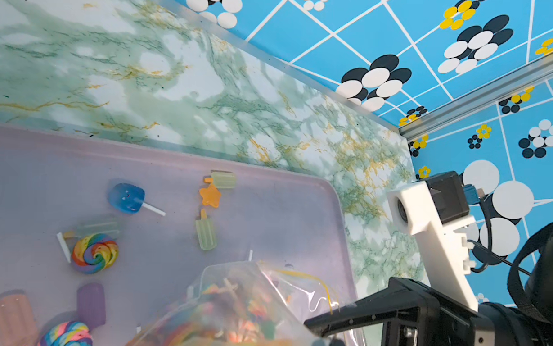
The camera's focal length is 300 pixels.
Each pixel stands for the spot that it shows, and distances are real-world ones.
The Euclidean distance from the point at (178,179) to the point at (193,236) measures 5.1 centimetres.
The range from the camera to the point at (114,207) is 25.3 centimetres.
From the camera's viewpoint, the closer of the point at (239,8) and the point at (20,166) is the point at (20,166).
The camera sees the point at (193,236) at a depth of 28.6 centimetres.
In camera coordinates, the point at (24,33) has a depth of 25.7 centimetres.
